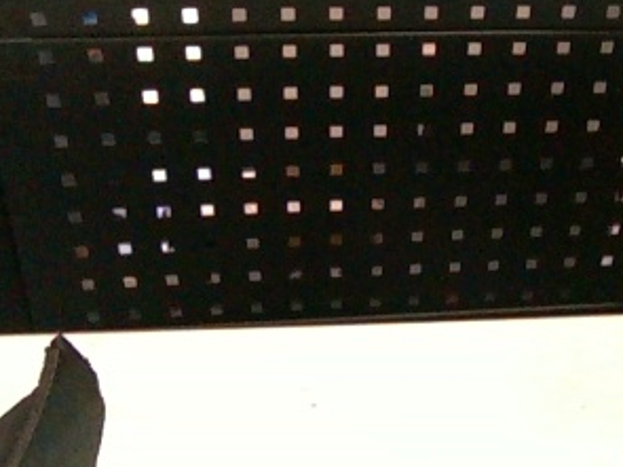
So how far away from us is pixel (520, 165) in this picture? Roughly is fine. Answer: About 74 centimeters from the camera.
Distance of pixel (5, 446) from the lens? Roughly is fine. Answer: 8 centimeters from the camera.
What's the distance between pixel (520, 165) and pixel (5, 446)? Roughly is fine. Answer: Just about 70 centimeters.
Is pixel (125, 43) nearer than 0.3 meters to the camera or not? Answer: No.
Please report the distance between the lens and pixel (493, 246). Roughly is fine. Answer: I'd say 79 centimeters.
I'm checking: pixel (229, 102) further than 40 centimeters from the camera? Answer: Yes.
